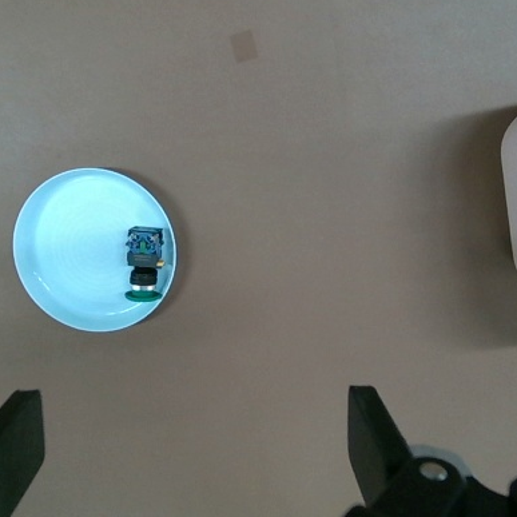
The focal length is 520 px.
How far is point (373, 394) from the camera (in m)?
0.14
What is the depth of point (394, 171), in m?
0.55
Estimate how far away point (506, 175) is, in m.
0.51
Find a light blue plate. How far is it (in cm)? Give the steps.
Position in the image: (67, 237)
Edges: (35, 190), (154, 309)
Apparent span = √((154 - 35)² + (309 - 190)²) = 168 px
Real span ≈ 18.5 cm
Depth = focal length × real span / apparent span = 520 × 18.5 / 168 = 57.3 cm
